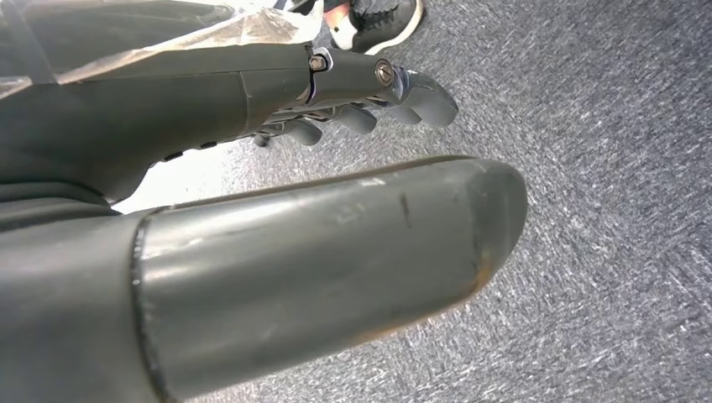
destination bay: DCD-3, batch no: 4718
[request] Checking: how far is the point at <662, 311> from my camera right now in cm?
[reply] 48.7 cm
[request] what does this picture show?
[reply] it's a close view of a grey robot hand over a carpeted floor, with someone's shoe at the top edge.
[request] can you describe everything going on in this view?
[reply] a dark grey robotic hand reaches in from the left, with its thumb close to the camera and its other fingers further back. there's some clear plastic near the top left, and part of a dark shoe with a white sole at the top. the background is a speckled grey carpet.
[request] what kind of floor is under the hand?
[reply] speckled grey carpet
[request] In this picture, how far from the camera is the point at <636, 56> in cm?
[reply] 58.6 cm
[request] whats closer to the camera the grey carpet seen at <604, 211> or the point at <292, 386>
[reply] the grey carpet seen at <604, 211>
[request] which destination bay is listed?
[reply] the destination bay is DCD-3.
